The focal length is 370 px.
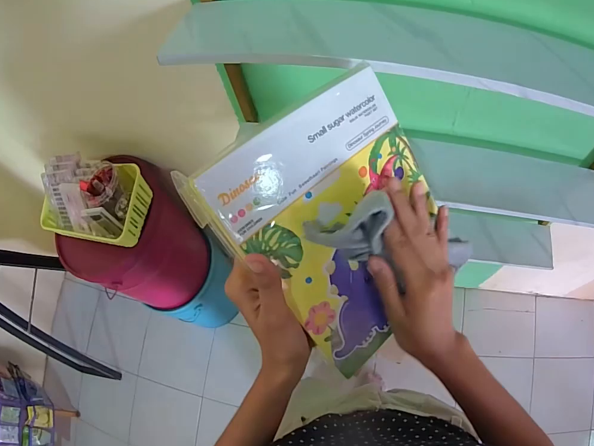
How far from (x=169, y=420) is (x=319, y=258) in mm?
1301

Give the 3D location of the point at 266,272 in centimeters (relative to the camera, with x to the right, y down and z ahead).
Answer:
(-1.9, 3.1, 23.3)

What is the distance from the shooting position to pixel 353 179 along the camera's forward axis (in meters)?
0.269

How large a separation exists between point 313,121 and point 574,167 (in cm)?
48.5

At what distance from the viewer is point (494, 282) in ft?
3.720

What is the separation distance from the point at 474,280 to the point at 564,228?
0.463m

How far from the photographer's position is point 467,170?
495mm

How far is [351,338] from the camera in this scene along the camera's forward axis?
288 millimetres

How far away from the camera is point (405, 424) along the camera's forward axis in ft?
0.906

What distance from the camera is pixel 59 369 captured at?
4.374ft

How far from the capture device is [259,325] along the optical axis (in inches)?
9.95

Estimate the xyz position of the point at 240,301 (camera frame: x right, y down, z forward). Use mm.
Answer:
(-41, 56, 259)

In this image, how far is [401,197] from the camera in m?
0.276

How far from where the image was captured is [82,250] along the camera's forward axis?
0.720m

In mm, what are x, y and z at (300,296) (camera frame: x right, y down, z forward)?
(2, 53, 262)

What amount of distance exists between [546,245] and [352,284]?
2.010 feet
